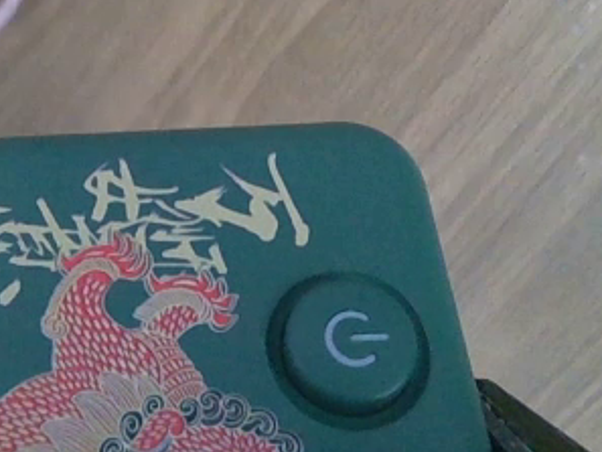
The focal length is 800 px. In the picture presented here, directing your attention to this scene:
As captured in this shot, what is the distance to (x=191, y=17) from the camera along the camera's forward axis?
164mm

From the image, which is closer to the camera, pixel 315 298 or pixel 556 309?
pixel 315 298

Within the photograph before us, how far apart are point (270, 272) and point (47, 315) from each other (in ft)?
0.075

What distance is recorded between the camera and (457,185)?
184 mm

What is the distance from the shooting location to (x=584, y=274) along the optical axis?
0.642 ft

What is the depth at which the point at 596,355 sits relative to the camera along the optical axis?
0.676ft

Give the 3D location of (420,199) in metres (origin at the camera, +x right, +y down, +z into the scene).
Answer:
(0.013, -0.003, 0.089)

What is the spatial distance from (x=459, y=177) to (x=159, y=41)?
7.3 cm

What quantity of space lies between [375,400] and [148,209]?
0.029 m

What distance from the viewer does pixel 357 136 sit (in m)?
0.091

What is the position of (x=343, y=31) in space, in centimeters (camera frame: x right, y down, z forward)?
(0.9, -4.1, 16.7)

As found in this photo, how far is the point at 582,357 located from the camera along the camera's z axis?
0.206 meters

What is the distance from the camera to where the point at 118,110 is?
0.566ft

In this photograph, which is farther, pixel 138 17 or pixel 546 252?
pixel 546 252

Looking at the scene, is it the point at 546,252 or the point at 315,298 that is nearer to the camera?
the point at 315,298

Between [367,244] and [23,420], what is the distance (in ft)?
0.126

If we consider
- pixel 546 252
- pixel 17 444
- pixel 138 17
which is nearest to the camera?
pixel 17 444

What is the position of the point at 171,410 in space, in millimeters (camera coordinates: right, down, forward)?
(-12, 17, 76)

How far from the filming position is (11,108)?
171 mm

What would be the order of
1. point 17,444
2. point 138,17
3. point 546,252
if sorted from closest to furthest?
point 17,444, point 138,17, point 546,252

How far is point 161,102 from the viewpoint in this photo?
0.172 m

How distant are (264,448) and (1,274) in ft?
0.102
